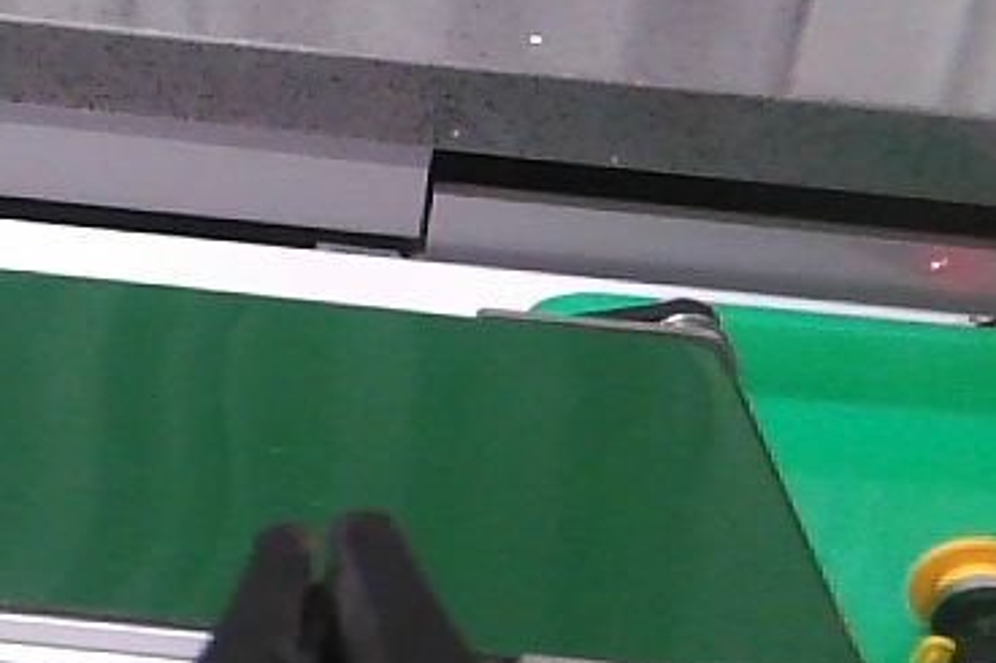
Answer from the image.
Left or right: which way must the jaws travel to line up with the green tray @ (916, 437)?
The answer is right.
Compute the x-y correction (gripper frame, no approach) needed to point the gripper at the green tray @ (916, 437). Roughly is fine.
Go 21 centimetres right and 16 centimetres down.
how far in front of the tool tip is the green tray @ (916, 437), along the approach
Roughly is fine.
34 centimetres from the fingertips.
